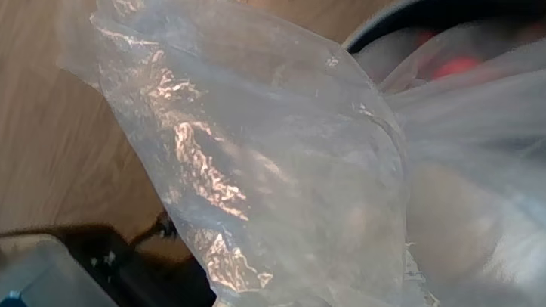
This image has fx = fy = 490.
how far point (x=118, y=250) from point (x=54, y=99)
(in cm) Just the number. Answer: 41.4
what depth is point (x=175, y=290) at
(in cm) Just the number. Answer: 54.6
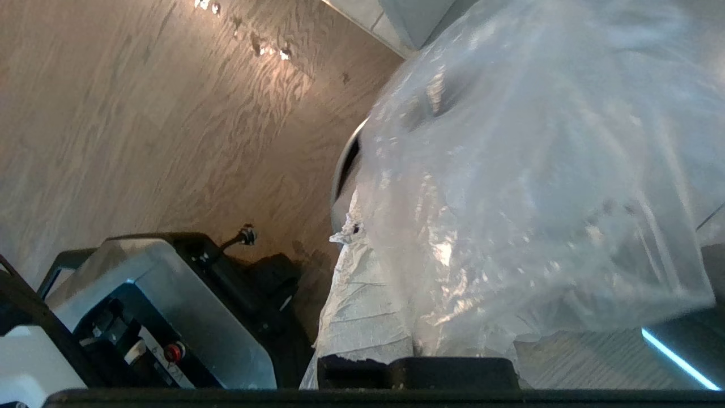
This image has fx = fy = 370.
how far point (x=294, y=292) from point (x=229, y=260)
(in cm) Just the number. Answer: 16.5
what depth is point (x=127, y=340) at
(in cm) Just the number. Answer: 59.8
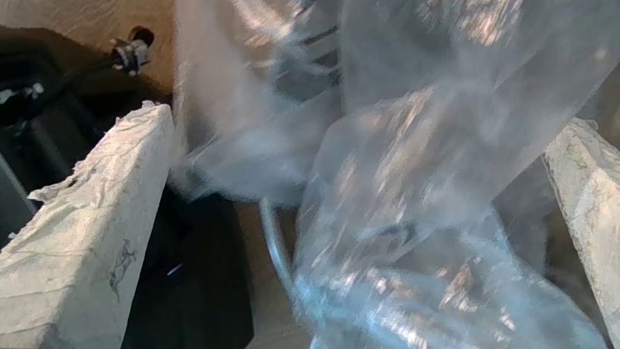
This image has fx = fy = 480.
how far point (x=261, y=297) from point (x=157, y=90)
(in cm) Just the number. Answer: 28.2
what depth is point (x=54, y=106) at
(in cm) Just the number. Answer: 38.1
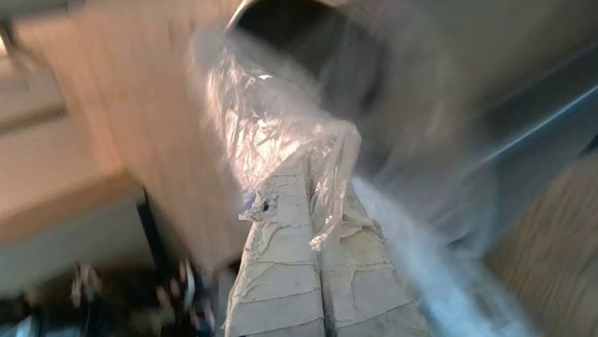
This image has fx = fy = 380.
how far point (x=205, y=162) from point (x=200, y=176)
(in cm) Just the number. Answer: 6.7
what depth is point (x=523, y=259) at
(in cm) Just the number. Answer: 47.7
